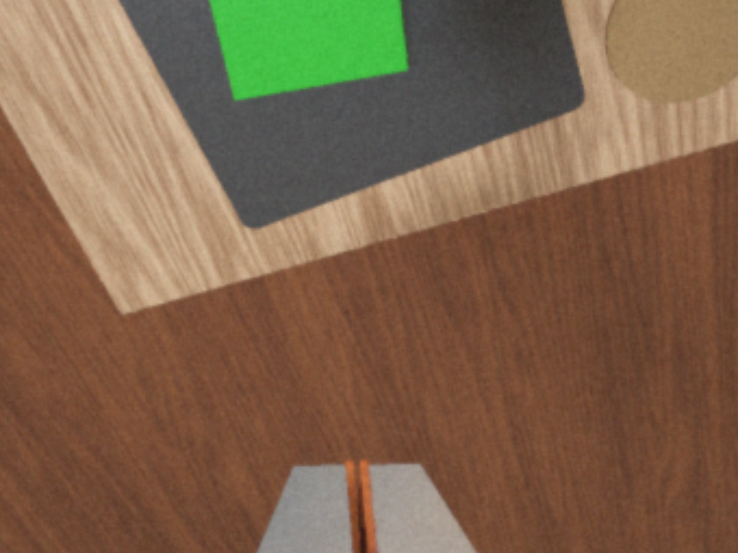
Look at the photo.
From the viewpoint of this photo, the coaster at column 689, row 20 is 0.41 metres away.
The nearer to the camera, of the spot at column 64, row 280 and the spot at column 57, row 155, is the spot at column 57, row 155.
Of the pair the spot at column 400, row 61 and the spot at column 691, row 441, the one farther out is the spot at column 691, row 441.
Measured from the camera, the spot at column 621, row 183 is 1.28 metres away.
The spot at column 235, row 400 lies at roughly 1.49 metres from the camera.
